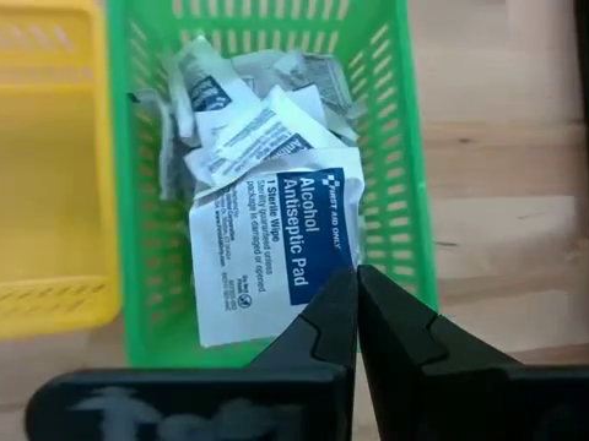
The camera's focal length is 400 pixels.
**Give me the depth of the point at [259, 75]. Report lengths in centimetres. Digits only.**
18.4

**I need to know: is the point at [19, 72] nearer the camera than the point at [325, 363] is?**
No

**The point at [69, 369] or the point at [369, 319]: which one is farther away from the camera?**
point at [69, 369]

**The point at [480, 67] is it farther from camera than the point at [48, 169]?**
Yes

